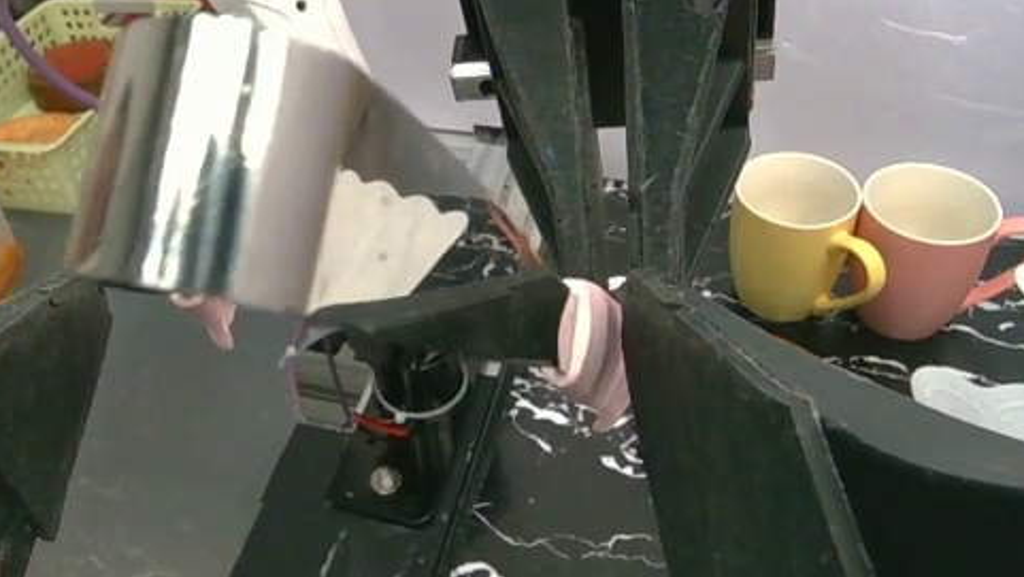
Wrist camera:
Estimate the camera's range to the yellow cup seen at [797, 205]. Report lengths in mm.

643 millimetres

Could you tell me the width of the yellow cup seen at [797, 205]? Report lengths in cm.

8.4 centimetres

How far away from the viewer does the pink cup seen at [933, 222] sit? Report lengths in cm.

61.5 centimetres

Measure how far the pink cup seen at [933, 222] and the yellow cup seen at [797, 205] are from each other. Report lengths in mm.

86 millimetres

